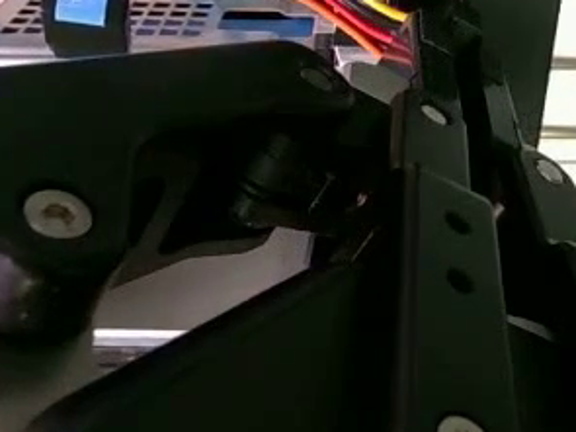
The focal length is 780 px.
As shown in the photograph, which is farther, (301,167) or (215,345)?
(301,167)

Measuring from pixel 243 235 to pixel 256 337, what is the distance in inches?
1.63

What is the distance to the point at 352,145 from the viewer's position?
0.376ft

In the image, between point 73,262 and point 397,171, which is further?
point 397,171

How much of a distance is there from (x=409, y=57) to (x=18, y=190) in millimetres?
83

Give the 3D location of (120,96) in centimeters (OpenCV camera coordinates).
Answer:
(-1.9, -1.4, 9.2)

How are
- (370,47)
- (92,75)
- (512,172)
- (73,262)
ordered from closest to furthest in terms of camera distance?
(73,262) < (92,75) < (512,172) < (370,47)

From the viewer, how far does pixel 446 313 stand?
0.079m

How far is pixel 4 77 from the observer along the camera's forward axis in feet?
0.284

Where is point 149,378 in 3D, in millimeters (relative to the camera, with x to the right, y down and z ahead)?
(-11, 14, 70)

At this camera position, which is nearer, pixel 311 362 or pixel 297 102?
pixel 311 362

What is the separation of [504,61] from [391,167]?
0.248 ft

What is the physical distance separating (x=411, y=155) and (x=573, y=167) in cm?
31.4

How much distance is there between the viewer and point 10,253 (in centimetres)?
7.1

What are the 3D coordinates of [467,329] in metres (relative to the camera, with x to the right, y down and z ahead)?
(0.018, 0.011, 0.078)

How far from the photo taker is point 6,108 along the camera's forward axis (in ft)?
0.273

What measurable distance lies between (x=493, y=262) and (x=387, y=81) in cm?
5.5

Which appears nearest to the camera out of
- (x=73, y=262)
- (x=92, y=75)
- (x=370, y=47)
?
(x=73, y=262)

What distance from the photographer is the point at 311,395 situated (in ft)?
0.244

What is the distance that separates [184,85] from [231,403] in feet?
0.143

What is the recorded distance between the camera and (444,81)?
0.426 ft

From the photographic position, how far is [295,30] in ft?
0.733

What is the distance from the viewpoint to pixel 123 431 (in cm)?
6.5
